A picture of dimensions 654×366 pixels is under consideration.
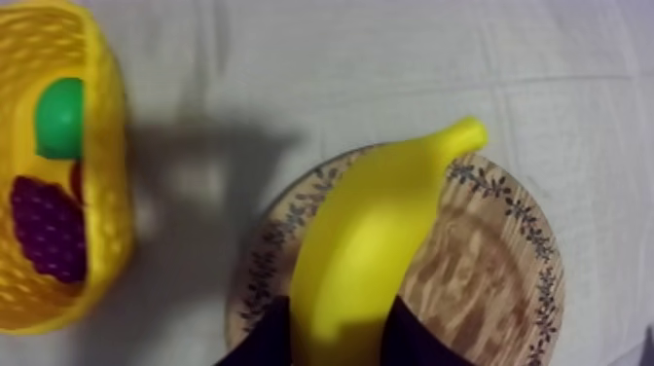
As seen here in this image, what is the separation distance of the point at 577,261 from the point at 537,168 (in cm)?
12.0

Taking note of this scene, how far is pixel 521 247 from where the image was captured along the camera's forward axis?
0.34 meters

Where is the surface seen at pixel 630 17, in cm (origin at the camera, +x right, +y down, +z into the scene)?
(43.5, -24.4, 36.6)

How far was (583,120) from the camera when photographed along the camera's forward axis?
35.6cm

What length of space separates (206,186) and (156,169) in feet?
0.17

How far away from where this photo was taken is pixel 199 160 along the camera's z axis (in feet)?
1.07

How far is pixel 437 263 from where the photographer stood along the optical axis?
13.45 inches

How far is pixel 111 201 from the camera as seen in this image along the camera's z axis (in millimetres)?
233

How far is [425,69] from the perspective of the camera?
354mm

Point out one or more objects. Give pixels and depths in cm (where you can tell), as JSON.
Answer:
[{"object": "green pear", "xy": [61, 117], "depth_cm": 25.4}, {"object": "basket", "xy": [107, 195], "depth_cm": 22.8}, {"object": "banana", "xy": [375, 243]}]

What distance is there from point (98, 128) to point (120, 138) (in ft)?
0.18

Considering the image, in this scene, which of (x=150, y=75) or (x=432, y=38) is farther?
(x=432, y=38)

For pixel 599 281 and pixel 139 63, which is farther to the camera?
pixel 599 281

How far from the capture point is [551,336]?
1.113 feet

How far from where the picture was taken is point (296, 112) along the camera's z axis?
33.9cm

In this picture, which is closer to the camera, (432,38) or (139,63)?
(139,63)

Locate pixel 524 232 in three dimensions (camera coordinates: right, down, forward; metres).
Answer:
(0.199, 0.046, 0.341)

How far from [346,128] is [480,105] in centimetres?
14.2
